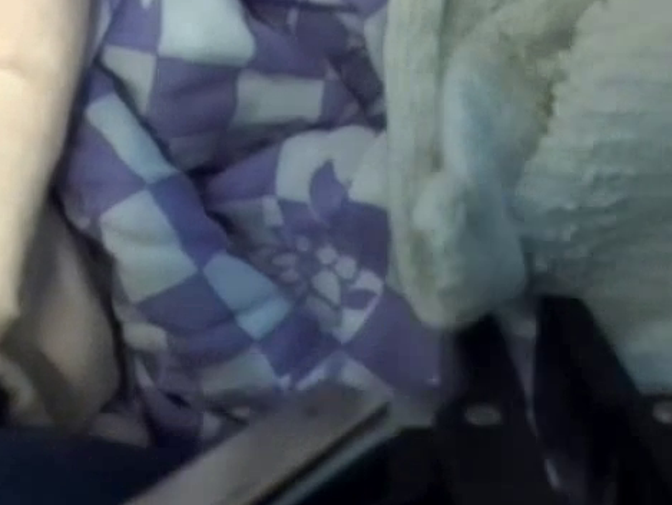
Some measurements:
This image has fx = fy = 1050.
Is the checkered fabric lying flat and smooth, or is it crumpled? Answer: crumpled
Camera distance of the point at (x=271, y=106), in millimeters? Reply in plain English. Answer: The camera is 169 mm from the point at (x=271, y=106).
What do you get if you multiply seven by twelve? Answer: Seven multiplied by twelve is eighty-four.
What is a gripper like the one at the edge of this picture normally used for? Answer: grasping and picking things up
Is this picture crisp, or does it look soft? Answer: It looks soft and somewhat blurry, with little fine detail.
